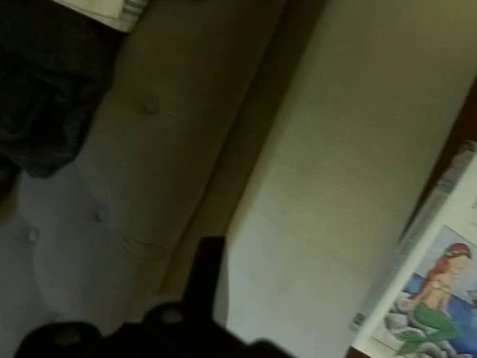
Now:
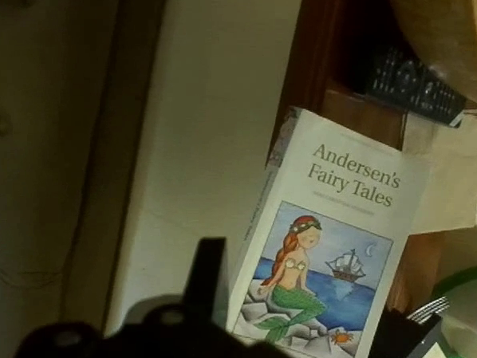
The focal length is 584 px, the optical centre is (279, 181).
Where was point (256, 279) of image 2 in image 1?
[405, 292]
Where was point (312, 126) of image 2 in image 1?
out of view
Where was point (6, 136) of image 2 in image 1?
[153, 116]
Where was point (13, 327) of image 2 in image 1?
[122, 292]
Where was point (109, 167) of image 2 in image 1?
[234, 163]
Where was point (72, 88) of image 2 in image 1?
[223, 84]
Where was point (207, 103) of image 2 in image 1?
[340, 122]
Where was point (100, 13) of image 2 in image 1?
[262, 21]
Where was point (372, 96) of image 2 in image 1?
out of view
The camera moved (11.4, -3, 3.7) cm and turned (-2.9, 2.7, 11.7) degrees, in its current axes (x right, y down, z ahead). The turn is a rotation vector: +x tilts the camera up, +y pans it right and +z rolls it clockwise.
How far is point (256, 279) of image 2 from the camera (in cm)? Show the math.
Match in image 1: (405, 292)
Lens distortion: small
Corrected for the turn = (405, 292) rotated by (2.9, -2.7, -11.7) degrees = (392, 236)
Parallax in x = 392 − 256 = 136 px
Pixels from centre = 392 − 279 = 113 px
Depth = (focal length × move right − pixels from centre × move ahead) ÷ parallax = (584 × 11.4 − 113 × 3.7) ÷ 136 = (6657.6 − 418.1) ÷ 136 = 6239.5 ÷ 136 = 45.9 cm
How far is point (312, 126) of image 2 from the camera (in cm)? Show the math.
Match in image 1: out of view, so can't triangulate
Depth by eye ≈ 45.4 cm
